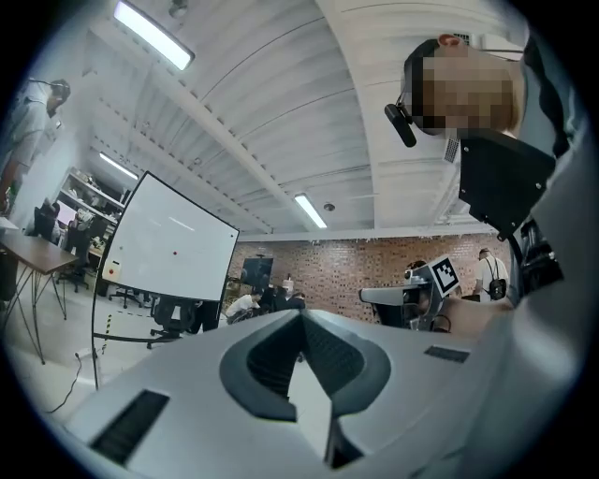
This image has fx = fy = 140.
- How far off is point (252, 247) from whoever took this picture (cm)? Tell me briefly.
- Looking through the camera, point (252, 247) is about 516.4 centimetres away.
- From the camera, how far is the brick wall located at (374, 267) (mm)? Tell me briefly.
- In camera coordinates, the brick wall located at (374, 267) has a depth of 3117 millimetres.
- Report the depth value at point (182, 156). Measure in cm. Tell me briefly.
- The distance between the lens and point (182, 156) is 218.6 centimetres.
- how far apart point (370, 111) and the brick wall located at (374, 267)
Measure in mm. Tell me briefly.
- The distance of point (370, 111) from the brick wall located at (374, 267) is about 3056 millimetres.
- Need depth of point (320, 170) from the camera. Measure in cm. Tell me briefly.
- The depth of point (320, 170) is 233.6 centimetres.
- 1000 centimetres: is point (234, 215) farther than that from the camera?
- Nope.
